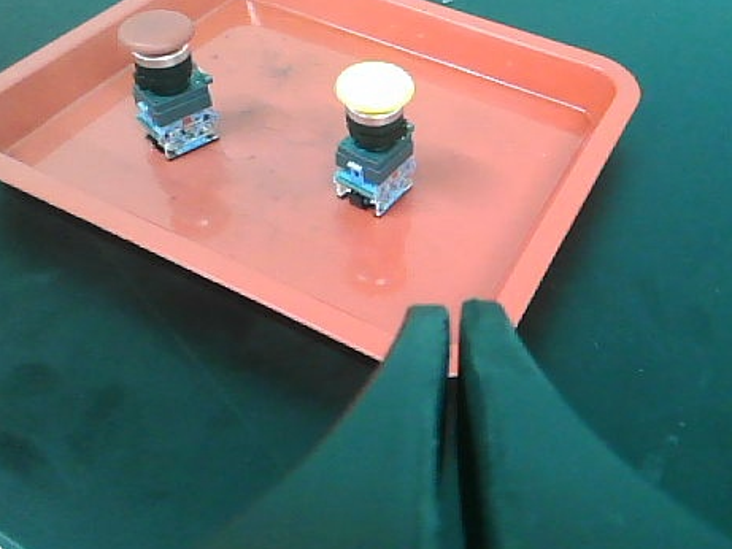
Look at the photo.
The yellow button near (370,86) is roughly 3.8 centimeters across.
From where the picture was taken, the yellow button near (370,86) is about 38.9 centimeters away.
